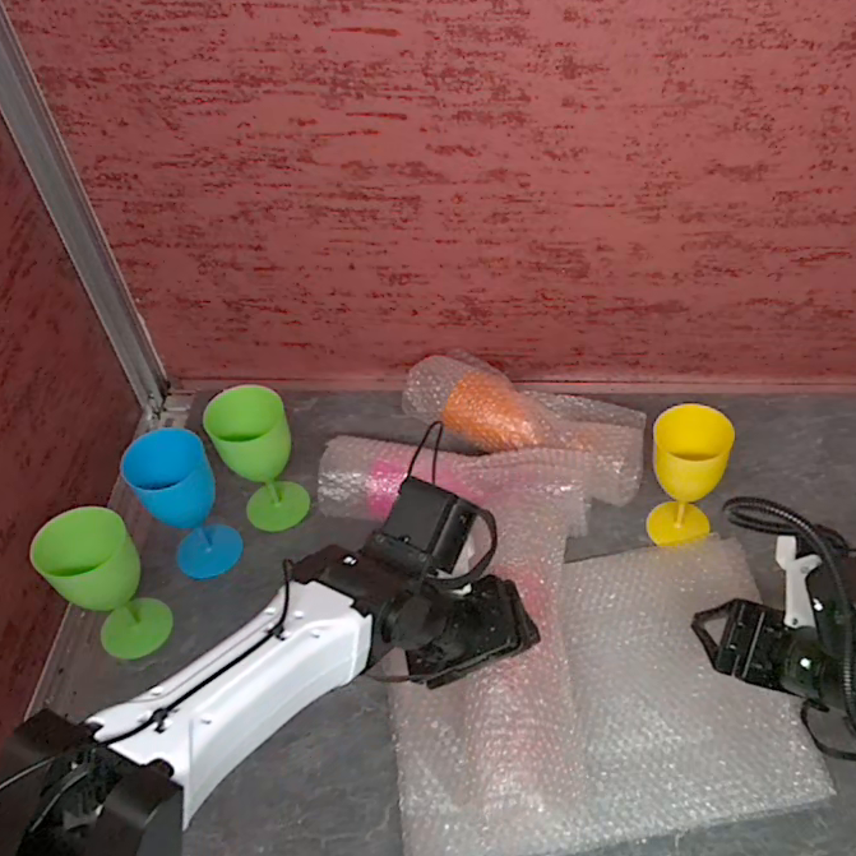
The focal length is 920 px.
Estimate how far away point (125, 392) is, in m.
1.214
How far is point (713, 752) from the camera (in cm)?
90.1
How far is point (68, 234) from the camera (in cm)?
105.0
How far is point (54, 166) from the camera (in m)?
0.990
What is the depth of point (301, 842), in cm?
86.4
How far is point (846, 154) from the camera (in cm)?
99.2
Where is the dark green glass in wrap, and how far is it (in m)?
(249, 426), 1.028 m
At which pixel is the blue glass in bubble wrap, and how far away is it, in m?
(172, 470), 0.974 m
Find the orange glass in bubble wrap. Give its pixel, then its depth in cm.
(466, 398), 111.0 cm
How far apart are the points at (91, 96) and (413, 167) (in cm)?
33.4
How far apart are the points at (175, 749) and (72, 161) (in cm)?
80.1
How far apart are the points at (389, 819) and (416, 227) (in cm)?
64.0
